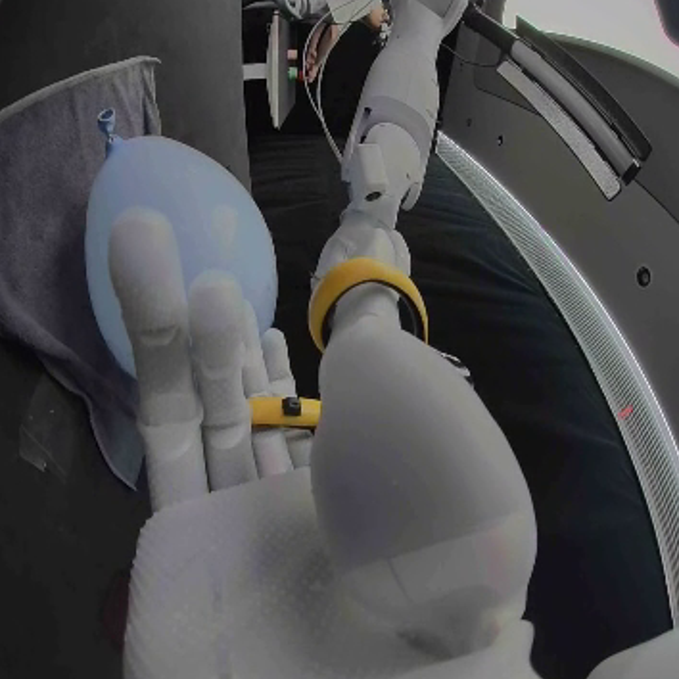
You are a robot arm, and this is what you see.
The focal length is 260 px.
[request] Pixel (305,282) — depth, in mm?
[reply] 1117 mm
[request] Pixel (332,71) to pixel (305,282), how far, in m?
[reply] 2.128 m
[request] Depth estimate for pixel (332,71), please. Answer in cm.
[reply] 204.1 cm
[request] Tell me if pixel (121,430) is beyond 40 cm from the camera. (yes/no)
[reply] no
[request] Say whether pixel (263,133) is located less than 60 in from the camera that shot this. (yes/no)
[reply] no
